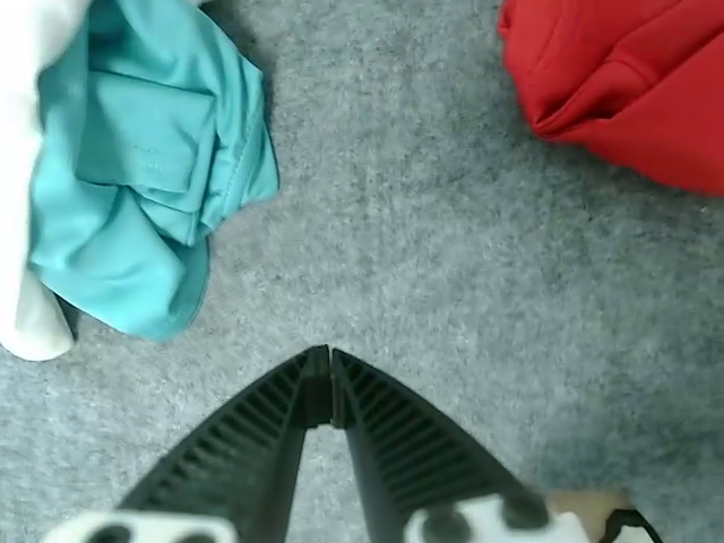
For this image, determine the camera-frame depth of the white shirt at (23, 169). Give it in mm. roughly 197 mm
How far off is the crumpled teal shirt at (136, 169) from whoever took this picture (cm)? roughly 22.1 cm
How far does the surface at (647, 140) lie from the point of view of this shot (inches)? roughly 7.6 in
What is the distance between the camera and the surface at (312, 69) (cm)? roughly 23.6 cm
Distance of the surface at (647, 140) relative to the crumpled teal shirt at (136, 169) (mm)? roughly 207 mm
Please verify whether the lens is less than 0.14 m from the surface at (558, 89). nope
